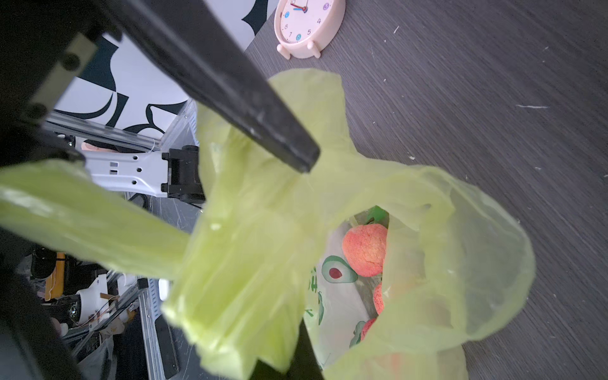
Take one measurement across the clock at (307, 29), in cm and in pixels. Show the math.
Real span ≈ 11.7 cm
Endpoints: (274, 29), (338, 29)
Apparent span = 338 - 274 = 64 px
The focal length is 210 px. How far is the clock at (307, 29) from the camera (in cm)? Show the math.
Distance from the camera = focal length × real span / apparent span = 210 × 11.7 / 64 = 38.4 cm
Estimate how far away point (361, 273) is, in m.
0.26
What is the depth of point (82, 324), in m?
0.71
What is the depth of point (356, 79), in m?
0.33
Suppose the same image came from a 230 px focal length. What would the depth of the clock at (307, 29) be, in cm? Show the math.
Distance from the camera = focal length × real span / apparent span = 230 × 11.7 / 64 = 42.0 cm
